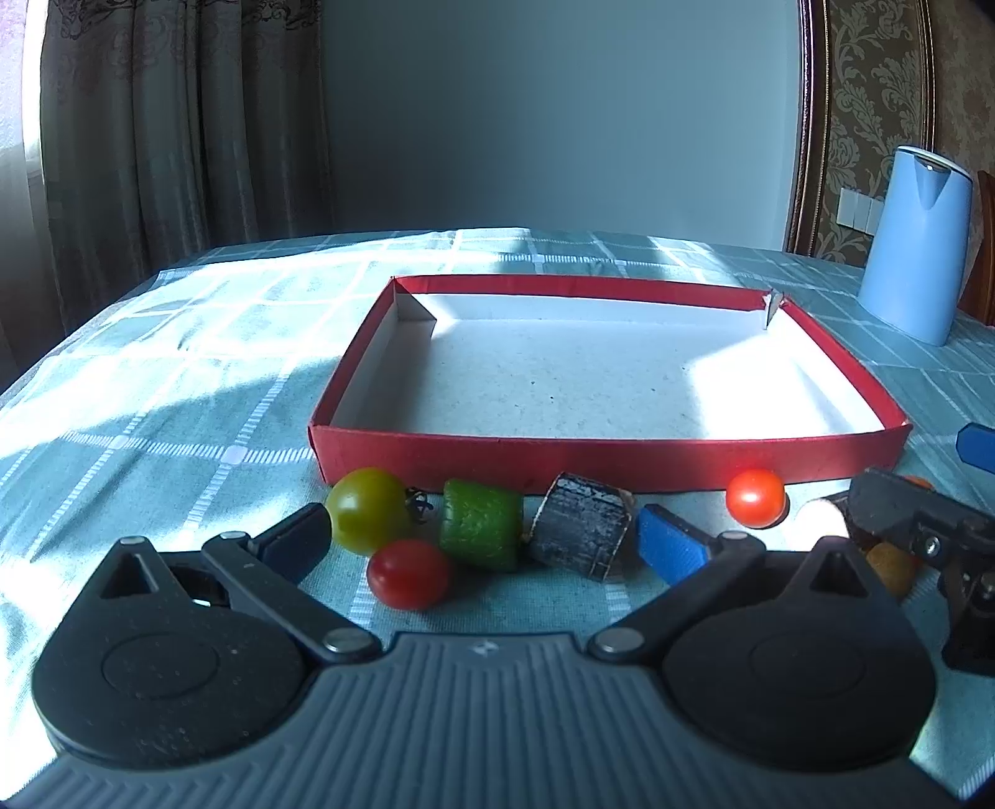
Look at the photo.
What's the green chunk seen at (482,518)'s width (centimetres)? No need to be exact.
3 cm
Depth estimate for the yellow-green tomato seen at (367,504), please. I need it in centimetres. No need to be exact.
15 cm
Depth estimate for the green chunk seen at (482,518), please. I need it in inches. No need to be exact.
6 in
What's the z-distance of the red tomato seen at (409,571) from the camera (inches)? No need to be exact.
6 in
